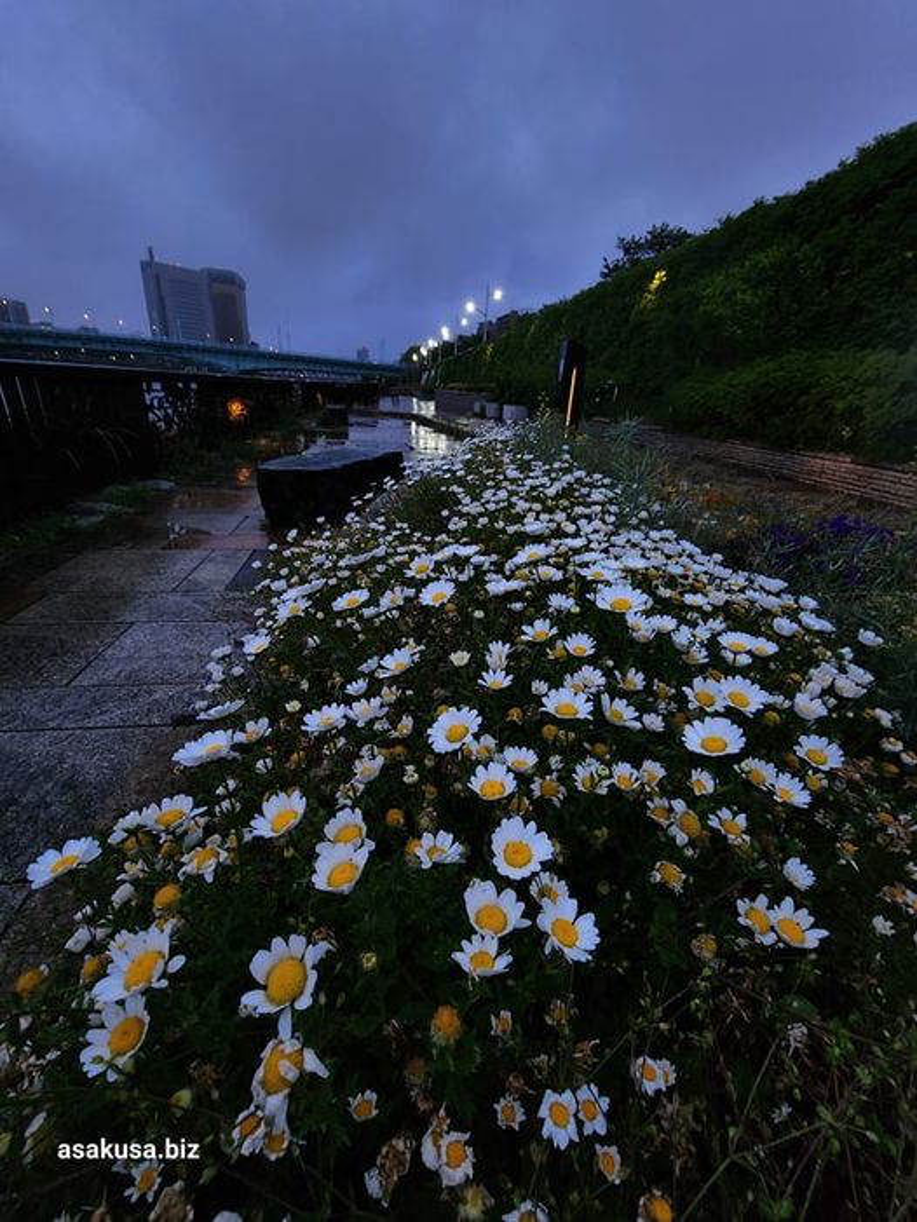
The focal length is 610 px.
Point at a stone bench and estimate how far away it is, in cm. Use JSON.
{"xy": [323, 482], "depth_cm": 454.2}
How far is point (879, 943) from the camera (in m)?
1.56
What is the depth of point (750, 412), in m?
6.37
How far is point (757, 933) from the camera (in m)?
1.50
